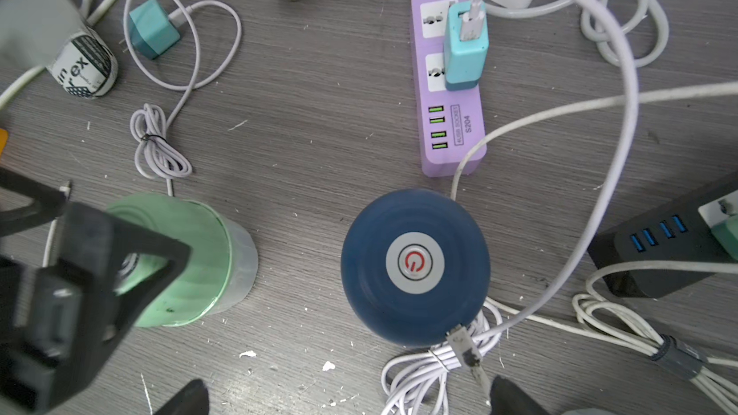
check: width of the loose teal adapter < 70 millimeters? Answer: Yep
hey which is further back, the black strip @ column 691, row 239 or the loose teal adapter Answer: The loose teal adapter
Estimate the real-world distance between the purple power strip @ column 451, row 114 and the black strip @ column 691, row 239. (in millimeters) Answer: Approx. 186 millimeters
